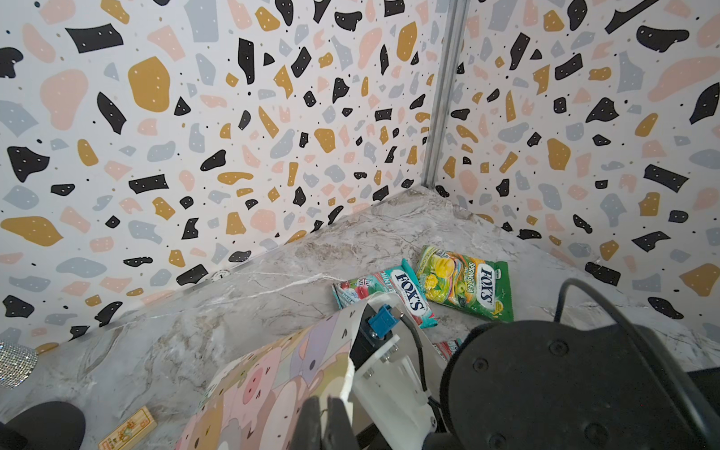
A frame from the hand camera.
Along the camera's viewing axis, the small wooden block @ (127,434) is 33.2 centimetres out.
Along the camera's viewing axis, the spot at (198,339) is 45.8 centimetres out.
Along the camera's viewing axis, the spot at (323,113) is 61.2 centimetres out.
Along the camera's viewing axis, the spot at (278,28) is 49.2 centimetres out.
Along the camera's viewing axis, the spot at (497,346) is 12.4 centimetres out.
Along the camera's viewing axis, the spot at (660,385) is 9.5 centimetres out.
